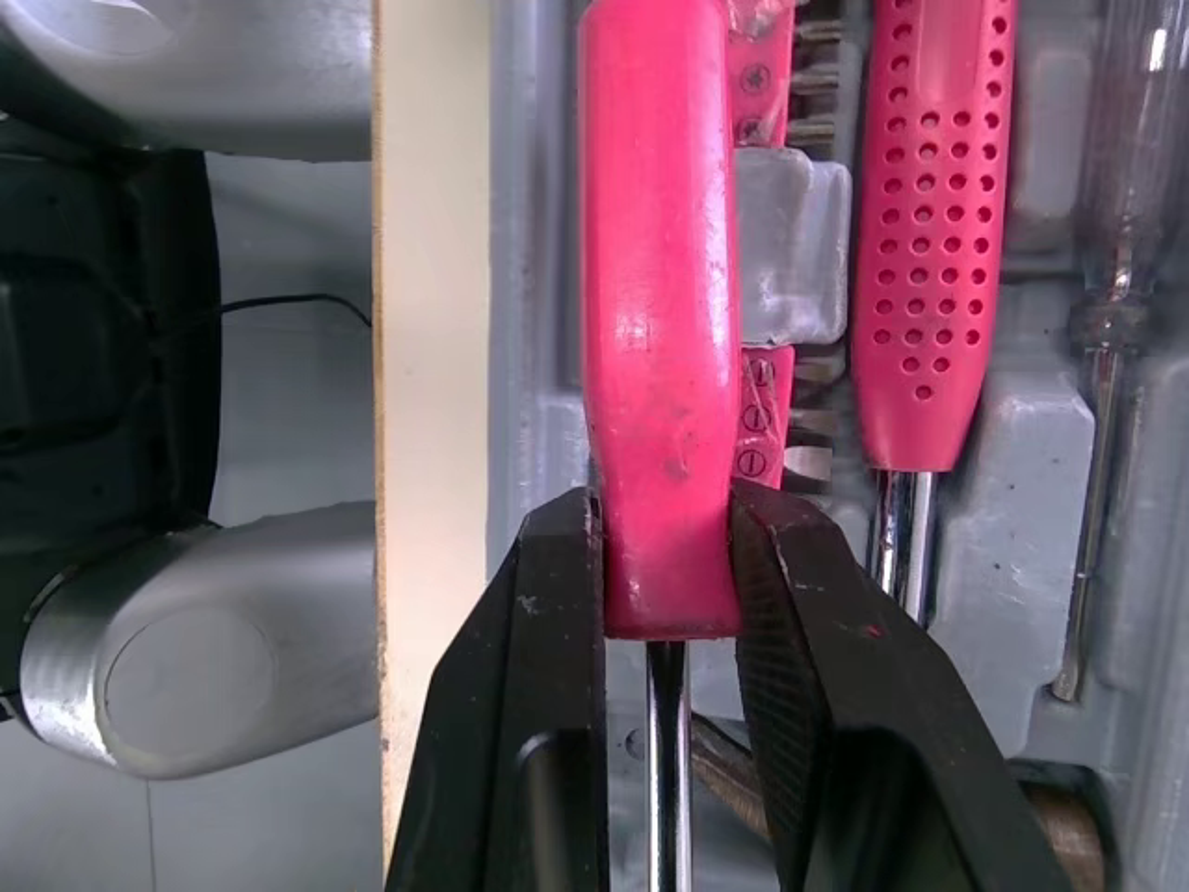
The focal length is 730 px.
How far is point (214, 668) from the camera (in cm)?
26.1
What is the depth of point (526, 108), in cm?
11.9
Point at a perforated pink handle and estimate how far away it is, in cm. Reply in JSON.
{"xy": [931, 223], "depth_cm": 11.1}
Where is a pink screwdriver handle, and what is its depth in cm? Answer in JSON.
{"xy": [656, 316], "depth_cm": 8.5}
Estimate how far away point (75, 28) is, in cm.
22.2
